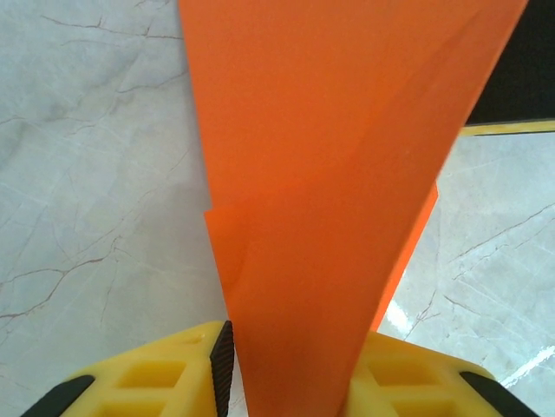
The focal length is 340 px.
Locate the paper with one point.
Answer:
(338, 174)

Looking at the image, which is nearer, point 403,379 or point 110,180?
point 403,379

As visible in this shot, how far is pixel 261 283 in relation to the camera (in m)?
0.102

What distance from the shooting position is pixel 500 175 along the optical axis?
14.9cm

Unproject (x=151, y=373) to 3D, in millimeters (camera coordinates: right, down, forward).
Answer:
(-25, 34, 70)

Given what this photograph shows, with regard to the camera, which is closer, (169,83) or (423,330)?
(169,83)

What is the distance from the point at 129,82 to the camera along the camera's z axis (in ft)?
0.370

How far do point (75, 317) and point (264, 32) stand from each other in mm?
110

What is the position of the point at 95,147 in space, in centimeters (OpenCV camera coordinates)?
(-5.7, -2.0, 11.0)

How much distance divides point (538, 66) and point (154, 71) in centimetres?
10.8

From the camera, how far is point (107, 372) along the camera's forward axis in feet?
0.211

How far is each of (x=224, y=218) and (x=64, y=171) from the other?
0.173 ft

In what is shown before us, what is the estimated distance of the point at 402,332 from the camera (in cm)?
13.6

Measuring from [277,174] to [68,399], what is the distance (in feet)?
0.246

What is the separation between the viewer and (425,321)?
0.138m

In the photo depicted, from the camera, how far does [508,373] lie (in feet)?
0.486

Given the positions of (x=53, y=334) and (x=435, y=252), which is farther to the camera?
(x=435, y=252)

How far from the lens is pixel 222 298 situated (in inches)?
4.68
